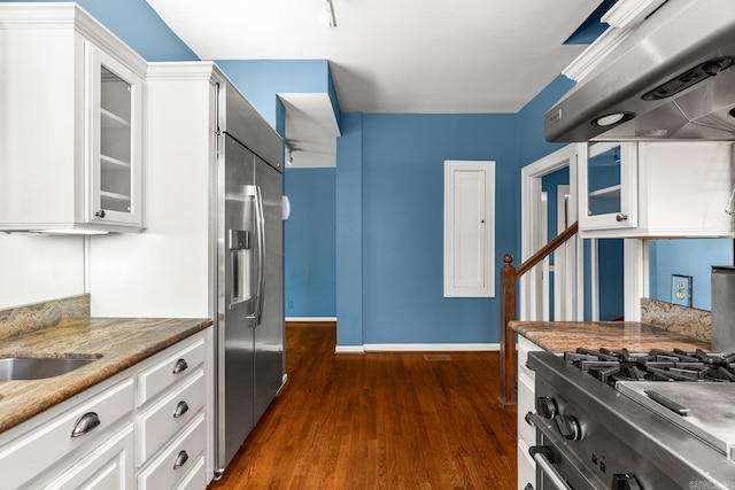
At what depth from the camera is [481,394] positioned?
3.36 metres

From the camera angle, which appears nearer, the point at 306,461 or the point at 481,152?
the point at 306,461

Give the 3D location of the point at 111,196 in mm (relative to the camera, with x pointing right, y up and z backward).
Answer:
(-1112, 210, -1742)

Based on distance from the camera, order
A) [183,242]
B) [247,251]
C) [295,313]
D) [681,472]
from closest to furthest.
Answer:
1. [681,472]
2. [183,242]
3. [247,251]
4. [295,313]

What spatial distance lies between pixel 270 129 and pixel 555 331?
7.39 ft

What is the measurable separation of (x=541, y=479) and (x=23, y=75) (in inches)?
91.4

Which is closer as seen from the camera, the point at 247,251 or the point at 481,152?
the point at 247,251

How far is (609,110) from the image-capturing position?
1069 mm

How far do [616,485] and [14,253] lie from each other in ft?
7.22

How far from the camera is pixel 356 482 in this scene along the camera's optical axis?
212 cm

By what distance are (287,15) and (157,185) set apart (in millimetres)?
1469

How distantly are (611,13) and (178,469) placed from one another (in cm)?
253

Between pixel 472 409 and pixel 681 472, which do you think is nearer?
pixel 681 472

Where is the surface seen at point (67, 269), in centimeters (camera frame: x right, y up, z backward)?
(-140, -11, -187)

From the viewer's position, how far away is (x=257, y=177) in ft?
8.48

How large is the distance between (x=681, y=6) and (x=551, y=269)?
4.67 metres

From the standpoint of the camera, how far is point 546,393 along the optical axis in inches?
52.0

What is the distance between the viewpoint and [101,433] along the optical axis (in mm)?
1194

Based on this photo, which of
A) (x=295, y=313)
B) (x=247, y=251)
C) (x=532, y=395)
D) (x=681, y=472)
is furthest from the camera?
(x=295, y=313)

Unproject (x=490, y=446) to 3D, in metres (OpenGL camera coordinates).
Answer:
(0.77, -1.25, -2.48)

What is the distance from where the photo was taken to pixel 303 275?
6.88 m

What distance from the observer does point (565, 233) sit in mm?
3131

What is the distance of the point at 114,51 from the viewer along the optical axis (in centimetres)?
171
